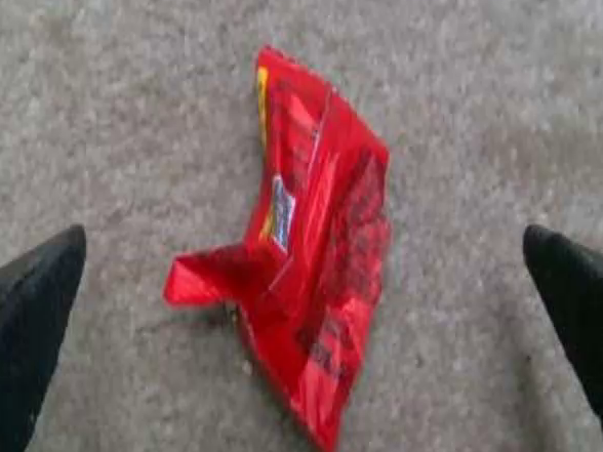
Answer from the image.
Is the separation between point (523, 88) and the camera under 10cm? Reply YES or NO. NO.
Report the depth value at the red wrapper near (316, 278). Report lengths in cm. 13cm.
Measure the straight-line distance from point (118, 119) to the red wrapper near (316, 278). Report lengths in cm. 8cm.
